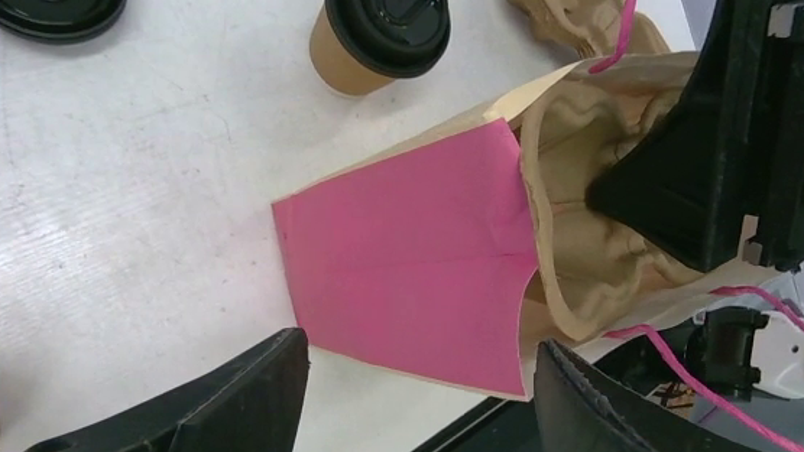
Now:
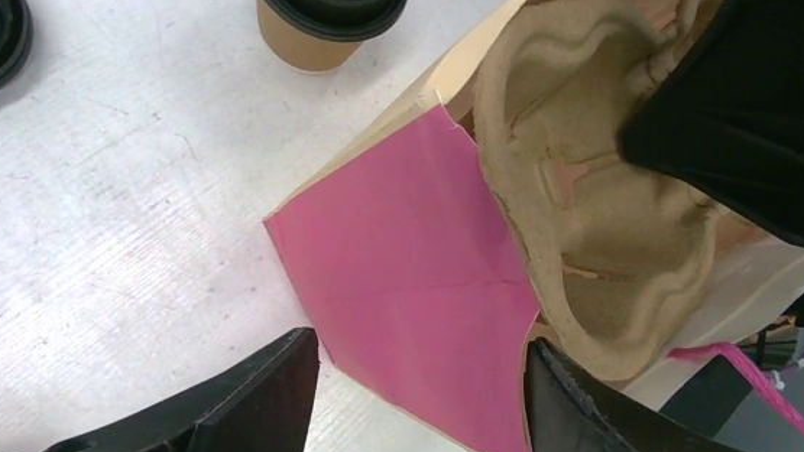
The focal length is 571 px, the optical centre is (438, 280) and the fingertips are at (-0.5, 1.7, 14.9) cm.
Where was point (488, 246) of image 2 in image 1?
[502, 225]
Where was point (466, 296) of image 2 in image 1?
[470, 266]
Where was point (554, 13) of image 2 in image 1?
[573, 88]
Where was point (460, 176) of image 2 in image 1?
[504, 167]
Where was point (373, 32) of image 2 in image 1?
[407, 74]
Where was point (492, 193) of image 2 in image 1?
[524, 181]
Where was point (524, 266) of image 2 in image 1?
[533, 233]
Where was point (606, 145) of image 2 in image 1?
[578, 194]
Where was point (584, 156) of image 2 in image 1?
[561, 200]
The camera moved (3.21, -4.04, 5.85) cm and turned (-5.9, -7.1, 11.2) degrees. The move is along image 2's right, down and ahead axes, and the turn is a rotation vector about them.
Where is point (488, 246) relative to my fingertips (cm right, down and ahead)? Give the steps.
Match in image 1: (502, 225)
Lens distortion: small
Without the rotation = (502, 225) rotated by (5.9, 7.1, -11.2) degrees = (558, 144)
Disparity in y = 144 - 246 = -102 px
Pixels from centre = 144 - 280 = -136 px
Depth = (focal length × move down - pixels from centre × move ahead) / disparity = (571 × (-4.04) - (-136) × 5.85) / (-102) = (-2306.84 - (-795.6)) / (-102) = -1511.24 / (-102) = 14.8 cm
Right of the camera = (x - centre x) × depth / focal length = (488 - 438) × 14.8 / 571 = 1.3 cm
Down from the camera = (y - centre y) × depth / focal length = (246 - 280) × 14.8 / 571 = -0.9 cm
From the fingertips = (right, down, depth) - fingertips = (1.3, -0.9, 14.8) - (-0.5, 1.7, 14.9) = (1.8, -2.6, -0.1) cm
Between the fingers? no
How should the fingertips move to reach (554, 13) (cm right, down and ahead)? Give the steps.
Match in image 1: (573, 88)
Lens distortion: small
Without the rotation = (573, 88) rotated by (5.9, 7.1, -11.2) degrees = (608, -20)
Disparity in x = 608 - 554 = 54 px
Pixels from centre = 608 - 438 = 170 px
Depth = (focal length × move right - pixels from centre × move ahead) / disparity = (571 × 3.21 - 170 × 5.85) / 54 = (1832.91 - 994.5) / 54 = 838.41 / 54 = 15.5 cm
Right of the camera = (x - centre x) × depth / focal length = (554 - 438) × 15.5 / 571 = 3.1 cm
Down from the camera = (y - centre y) × depth / focal length = (13 - 280) × 15.5 / 571 = -7.2 cm
From the fingertips = (right, down, depth) - fingertips = (3.1, -7.2, 15.5) - (-0.5, 1.7, 14.9) = (3.6, -8.9, 0.6) cm
Between the fingers? no
